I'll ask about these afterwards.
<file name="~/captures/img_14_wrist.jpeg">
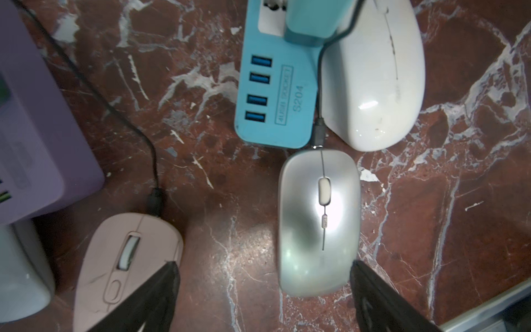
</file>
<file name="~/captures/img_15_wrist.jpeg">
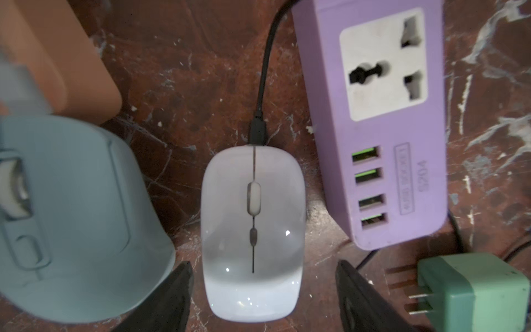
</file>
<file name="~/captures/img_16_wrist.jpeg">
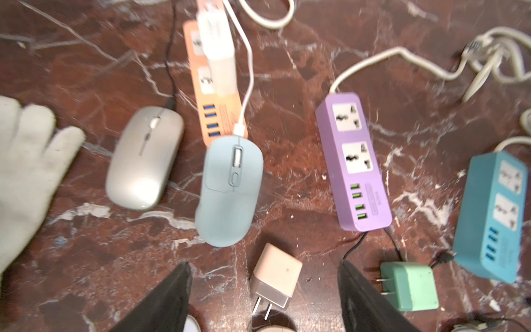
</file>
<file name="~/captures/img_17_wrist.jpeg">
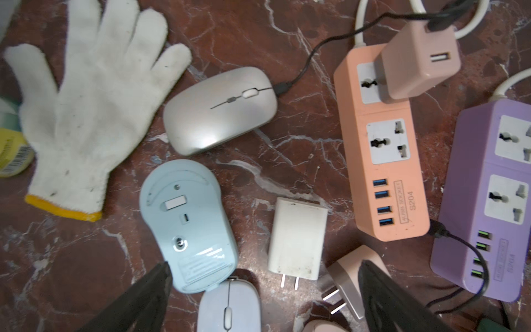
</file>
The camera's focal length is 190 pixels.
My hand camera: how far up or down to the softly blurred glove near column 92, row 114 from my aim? Up: 1.9 in.
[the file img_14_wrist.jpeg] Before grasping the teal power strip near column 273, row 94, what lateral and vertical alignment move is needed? Right: 0.2 in; up: 2.8 in.
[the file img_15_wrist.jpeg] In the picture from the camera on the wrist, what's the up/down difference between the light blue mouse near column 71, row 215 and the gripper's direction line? Up: 1.7 in.
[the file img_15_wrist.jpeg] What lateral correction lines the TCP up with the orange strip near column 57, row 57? Left: 3.3 in.
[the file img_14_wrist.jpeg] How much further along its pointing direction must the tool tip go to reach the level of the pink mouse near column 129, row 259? Approx. 0.7 in.
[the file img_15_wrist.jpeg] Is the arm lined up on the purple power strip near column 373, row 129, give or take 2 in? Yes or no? No.
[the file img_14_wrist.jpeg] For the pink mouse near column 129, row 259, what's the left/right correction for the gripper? Left: 3.4 in.
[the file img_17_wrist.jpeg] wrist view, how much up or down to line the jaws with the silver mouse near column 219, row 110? Up: 2.1 in.
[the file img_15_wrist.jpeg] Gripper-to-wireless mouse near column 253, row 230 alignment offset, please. Left: 0.2 in; up: 0.7 in.
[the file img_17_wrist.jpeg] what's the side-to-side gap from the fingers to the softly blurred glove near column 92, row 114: Left: 6.6 in.
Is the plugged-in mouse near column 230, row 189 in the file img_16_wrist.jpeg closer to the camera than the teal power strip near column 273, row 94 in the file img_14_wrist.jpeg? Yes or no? No.
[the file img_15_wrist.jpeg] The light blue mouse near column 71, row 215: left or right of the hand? Left.
